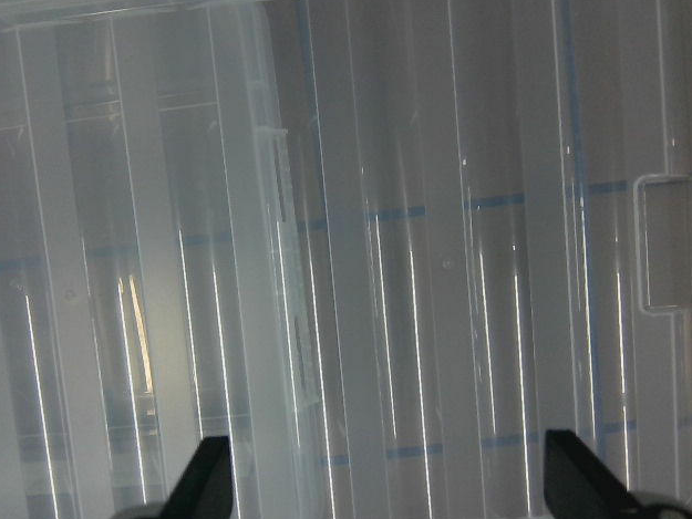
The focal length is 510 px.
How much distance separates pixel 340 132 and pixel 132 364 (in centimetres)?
20.5

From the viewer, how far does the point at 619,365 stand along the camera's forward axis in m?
0.32

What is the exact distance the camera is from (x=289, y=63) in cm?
32.1

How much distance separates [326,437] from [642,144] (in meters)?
0.27

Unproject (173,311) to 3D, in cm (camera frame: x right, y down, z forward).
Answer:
(-11.4, 3.4, 33.8)

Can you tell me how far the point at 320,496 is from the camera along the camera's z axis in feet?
1.12

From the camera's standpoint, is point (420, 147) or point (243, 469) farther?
point (243, 469)

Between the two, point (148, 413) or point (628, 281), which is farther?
point (148, 413)

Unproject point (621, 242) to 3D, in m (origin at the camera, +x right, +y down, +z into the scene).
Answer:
(0.172, -0.010, 0.317)

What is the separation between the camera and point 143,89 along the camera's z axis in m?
0.33

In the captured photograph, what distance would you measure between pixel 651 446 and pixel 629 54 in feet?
0.81

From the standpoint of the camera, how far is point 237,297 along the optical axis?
33.5cm

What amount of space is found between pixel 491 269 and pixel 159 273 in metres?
0.21

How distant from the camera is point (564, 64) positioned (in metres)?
0.31

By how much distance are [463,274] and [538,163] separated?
0.08 m

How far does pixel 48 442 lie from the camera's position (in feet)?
1.14

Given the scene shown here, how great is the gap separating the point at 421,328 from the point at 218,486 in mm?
214

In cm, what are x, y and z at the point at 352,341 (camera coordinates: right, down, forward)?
(0.4, 5.3, 33.2)

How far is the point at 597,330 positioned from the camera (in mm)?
323

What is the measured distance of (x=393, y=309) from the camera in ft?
1.08

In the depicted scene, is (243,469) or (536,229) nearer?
(536,229)
